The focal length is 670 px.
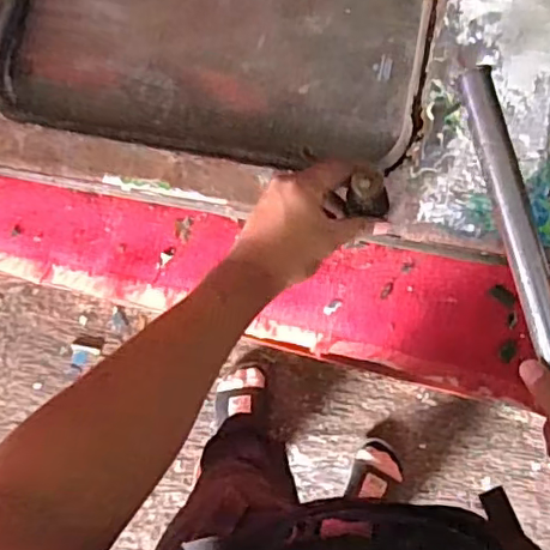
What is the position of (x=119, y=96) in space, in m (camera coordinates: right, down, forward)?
(-0.160, -0.189, 0.719)

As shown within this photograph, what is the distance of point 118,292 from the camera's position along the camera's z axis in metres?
0.74

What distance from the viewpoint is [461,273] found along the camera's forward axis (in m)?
0.68

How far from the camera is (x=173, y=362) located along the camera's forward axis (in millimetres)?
459

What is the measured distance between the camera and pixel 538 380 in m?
0.42

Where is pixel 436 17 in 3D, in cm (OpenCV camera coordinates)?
(16.8, -26.7, 65.8)

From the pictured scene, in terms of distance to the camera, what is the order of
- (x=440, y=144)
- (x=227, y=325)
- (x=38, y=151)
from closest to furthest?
(x=227, y=325), (x=440, y=144), (x=38, y=151)

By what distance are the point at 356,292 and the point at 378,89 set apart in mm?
214

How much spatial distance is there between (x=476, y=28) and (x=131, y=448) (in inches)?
20.31

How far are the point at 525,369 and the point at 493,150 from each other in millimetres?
149

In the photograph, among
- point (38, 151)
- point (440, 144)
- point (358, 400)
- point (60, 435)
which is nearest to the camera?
point (60, 435)

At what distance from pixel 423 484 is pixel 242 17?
0.96 meters

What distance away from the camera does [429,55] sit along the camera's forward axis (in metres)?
0.66

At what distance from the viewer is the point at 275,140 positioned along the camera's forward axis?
69.0cm

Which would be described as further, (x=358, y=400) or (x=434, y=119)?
(x=358, y=400)

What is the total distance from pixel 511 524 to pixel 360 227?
0.944 feet

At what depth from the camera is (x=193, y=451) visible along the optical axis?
1337 millimetres

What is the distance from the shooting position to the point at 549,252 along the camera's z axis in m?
0.61

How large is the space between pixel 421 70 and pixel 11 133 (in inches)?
16.51

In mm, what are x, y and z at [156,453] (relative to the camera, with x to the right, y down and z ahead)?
(-70, 109, 435)

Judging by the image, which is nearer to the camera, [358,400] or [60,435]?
[60,435]

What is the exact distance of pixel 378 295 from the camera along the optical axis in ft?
2.27

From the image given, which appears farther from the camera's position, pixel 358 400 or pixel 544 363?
pixel 358 400
